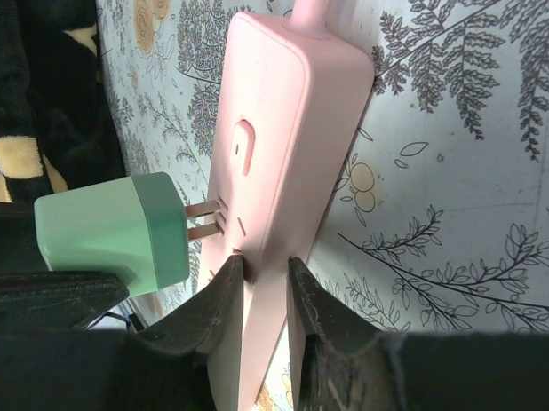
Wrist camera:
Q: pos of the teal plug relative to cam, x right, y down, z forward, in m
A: (-0.049, 0.004, 0.120)
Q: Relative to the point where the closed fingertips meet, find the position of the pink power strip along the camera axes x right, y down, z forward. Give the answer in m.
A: (0.008, -0.054, -0.051)
